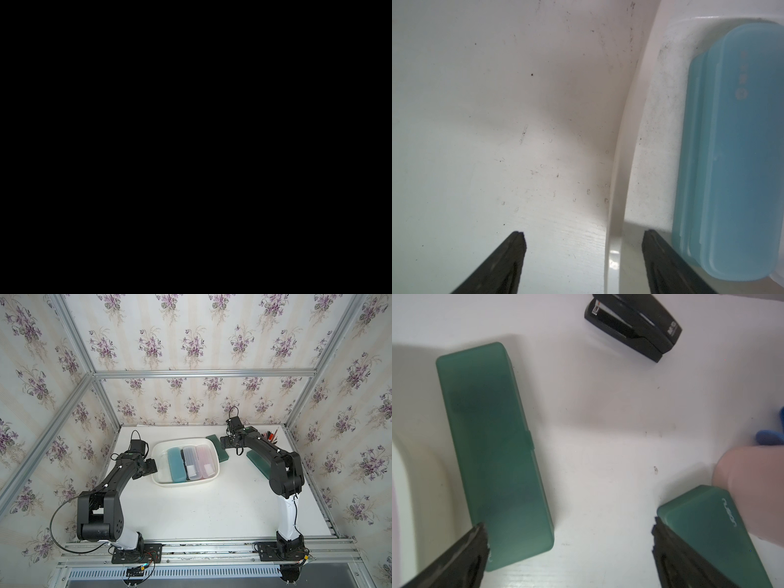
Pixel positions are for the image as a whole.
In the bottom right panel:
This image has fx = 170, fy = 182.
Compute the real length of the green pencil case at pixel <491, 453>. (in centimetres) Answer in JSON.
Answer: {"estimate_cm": 19.8}
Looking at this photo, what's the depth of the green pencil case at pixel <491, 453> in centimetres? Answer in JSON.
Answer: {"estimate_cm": 16.3}
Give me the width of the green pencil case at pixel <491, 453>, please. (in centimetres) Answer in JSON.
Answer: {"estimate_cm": 7.3}
